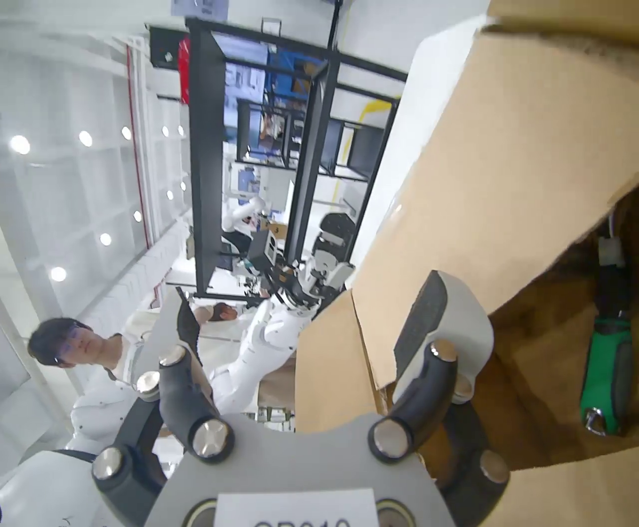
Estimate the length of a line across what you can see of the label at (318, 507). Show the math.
Real size ≈ 3.6 cm
Endpoints: (216, 507), (376, 507)
Size in pixels = 376 - 216 = 160 px
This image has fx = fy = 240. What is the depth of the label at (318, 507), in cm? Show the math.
Distance = focal length × real size / size in pixels = 240 × 3.6 / 160 = 5.4 cm
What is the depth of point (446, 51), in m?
0.37
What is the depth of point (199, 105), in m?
0.57
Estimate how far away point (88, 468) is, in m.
0.36
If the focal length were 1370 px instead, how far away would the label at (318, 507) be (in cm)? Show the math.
Distance = focal length × real size / size in pixels = 1370 × 3.6 / 160 = 30.8 cm
